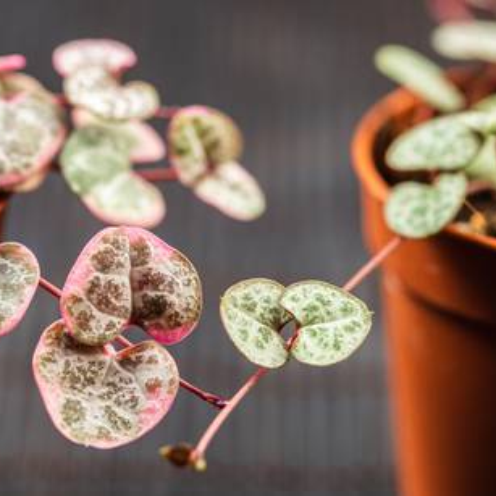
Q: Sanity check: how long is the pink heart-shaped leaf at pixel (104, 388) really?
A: 1.6 centimeters
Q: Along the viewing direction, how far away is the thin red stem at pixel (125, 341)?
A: 19.5 centimeters
